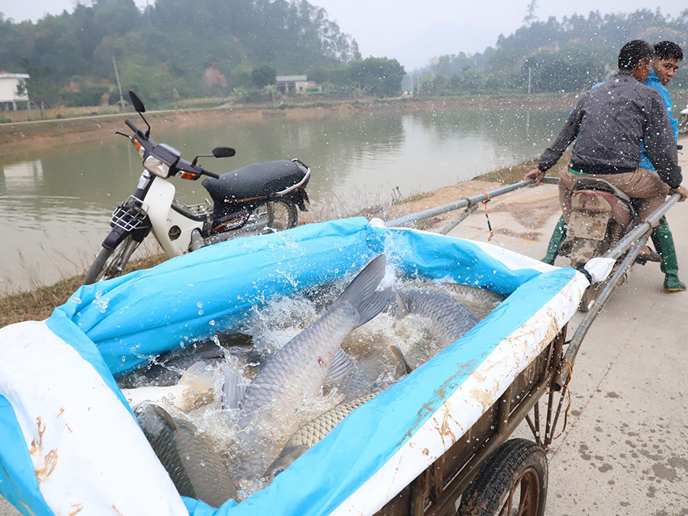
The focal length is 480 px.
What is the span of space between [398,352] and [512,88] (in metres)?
66.4

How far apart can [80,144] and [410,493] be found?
2856 centimetres

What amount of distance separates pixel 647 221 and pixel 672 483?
1422 mm

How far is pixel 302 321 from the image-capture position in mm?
2502

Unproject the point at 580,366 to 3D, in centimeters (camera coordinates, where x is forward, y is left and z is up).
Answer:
(311, -155, -71)

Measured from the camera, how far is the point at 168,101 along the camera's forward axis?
4957cm

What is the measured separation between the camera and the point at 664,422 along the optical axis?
8.44 ft

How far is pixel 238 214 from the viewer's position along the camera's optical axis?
456cm

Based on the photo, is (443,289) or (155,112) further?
(155,112)

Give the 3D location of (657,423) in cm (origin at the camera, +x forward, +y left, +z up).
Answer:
(257, -170, -90)

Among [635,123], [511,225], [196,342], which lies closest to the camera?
[196,342]

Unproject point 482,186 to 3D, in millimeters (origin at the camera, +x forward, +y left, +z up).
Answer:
(9932, -2896, 1488)

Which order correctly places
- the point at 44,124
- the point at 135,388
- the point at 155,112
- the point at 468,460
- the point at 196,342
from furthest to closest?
the point at 155,112 > the point at 44,124 > the point at 196,342 > the point at 135,388 > the point at 468,460

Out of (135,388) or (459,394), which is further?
(135,388)

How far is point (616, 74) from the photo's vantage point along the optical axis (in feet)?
11.7

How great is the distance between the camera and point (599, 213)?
11.6 ft

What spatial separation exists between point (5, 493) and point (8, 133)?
29582 mm

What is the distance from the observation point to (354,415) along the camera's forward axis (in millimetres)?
1185

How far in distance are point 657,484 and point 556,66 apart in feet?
221

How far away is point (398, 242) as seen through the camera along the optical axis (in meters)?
2.83

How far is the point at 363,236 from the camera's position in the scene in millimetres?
2794

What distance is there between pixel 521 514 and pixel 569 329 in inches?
79.4

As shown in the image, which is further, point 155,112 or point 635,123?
point 155,112
